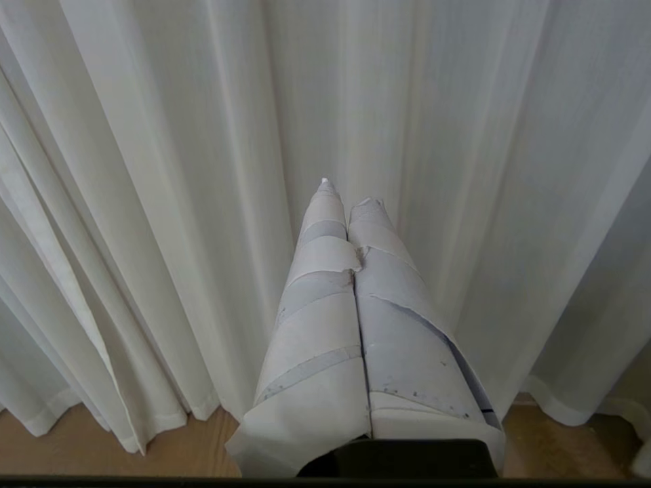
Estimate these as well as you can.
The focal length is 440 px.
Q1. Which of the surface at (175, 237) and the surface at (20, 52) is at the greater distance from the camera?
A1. The surface at (175, 237)

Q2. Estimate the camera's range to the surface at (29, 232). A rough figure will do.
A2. 713 millimetres

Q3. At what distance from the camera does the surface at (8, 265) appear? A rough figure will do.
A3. 738 millimetres

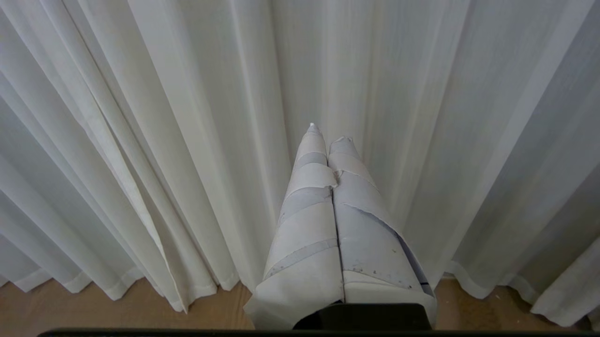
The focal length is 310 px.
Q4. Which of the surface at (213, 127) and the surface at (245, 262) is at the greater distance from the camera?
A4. The surface at (245, 262)

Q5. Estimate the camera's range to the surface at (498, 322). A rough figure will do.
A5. 1113 millimetres

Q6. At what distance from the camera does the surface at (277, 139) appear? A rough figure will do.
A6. 713 millimetres

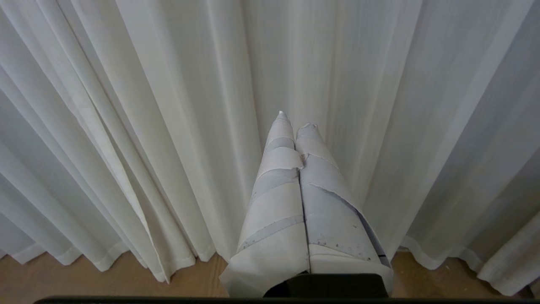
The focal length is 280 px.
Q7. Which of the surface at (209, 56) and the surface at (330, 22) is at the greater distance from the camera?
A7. The surface at (209, 56)

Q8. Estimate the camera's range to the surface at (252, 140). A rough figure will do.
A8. 745 millimetres

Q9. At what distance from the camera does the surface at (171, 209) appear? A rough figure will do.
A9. 1001 millimetres

